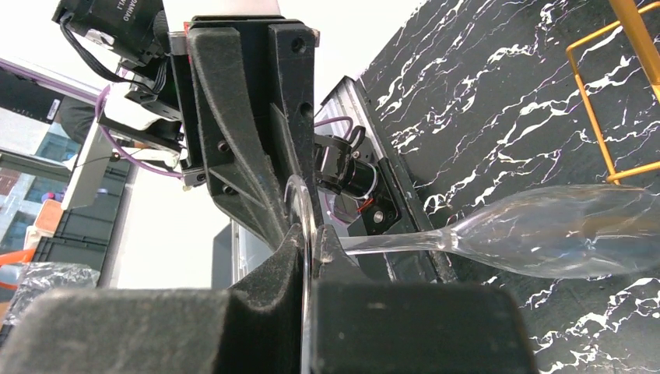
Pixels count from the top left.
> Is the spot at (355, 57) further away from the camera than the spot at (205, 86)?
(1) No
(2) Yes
(2)
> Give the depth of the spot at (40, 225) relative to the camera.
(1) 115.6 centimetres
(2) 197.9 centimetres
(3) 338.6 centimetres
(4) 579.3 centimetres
(2)
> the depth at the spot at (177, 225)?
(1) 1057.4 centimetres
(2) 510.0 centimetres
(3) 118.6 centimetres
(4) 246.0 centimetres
(4)
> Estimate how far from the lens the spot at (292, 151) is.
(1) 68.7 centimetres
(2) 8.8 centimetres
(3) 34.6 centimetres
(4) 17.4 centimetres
(4)
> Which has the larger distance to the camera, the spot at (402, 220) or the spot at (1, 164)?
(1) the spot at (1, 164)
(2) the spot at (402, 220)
(1)
